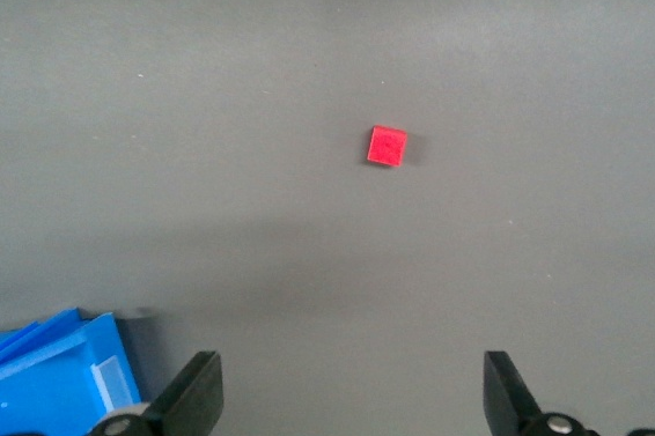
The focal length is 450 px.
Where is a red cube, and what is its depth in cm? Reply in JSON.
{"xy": [387, 141], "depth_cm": 49.2}
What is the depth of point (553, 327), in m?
0.56
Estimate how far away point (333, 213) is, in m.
0.53
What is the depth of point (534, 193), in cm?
52.1
